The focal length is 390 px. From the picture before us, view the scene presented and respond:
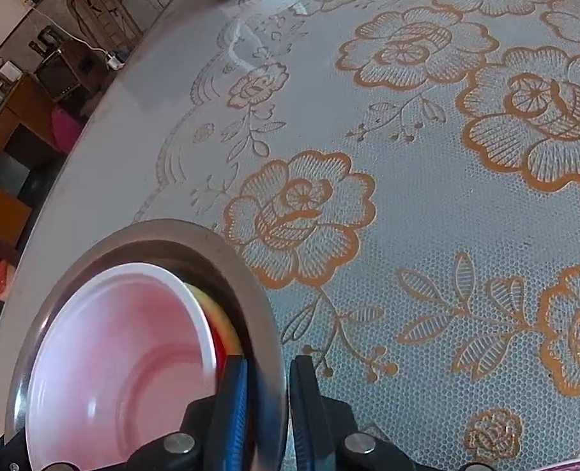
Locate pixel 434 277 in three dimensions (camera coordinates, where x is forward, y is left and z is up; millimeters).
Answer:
(157, -61, -17)

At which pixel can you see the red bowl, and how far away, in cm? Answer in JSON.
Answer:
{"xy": [123, 360], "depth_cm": 17.2}

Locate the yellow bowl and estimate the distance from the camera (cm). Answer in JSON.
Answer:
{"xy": [225, 321], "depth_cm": 12.7}

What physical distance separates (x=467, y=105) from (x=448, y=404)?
0.155 metres

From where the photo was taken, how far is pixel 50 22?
1.847m

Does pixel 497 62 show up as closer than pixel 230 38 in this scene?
Yes

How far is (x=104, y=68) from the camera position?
6.722 feet

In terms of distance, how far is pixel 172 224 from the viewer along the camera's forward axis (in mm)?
166

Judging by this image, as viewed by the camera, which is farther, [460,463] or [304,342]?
[304,342]

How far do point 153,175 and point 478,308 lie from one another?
0.257 meters

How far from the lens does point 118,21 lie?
5.940ft

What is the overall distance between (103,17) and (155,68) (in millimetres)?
1902

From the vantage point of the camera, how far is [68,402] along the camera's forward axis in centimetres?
15.5

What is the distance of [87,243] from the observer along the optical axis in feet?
0.990

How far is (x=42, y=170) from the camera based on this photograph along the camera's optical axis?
2.561 m

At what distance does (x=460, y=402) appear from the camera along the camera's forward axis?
0.416 feet

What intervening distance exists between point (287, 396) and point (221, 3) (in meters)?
0.524

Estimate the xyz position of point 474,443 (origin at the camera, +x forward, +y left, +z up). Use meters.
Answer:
(0.116, -0.068, -0.073)

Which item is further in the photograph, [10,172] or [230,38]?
[10,172]
